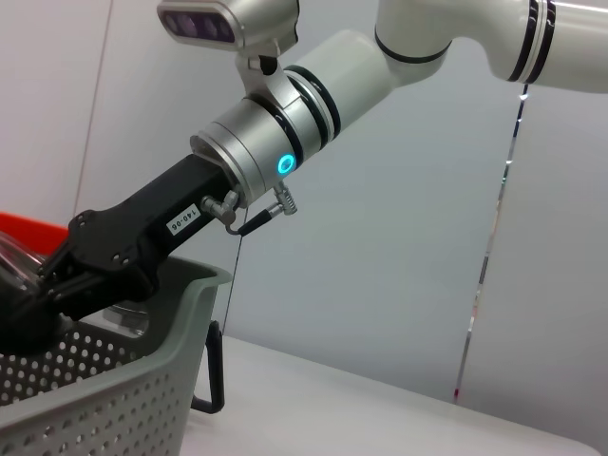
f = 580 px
Tell me the distance between the camera and the point at <560, 217>. Round it. Don't use digits. Eighty-five centimetres
Less than 40 centimetres between the lens and the point at <492, 282>? No
How much further from the lens than the point at <460, 417> is the point at <459, 59>? Round it. Don't use digits. Twelve centimetres
Let me know the depth of the point at <54, 115>. Round it. Don't use digits. Seventy centimetres
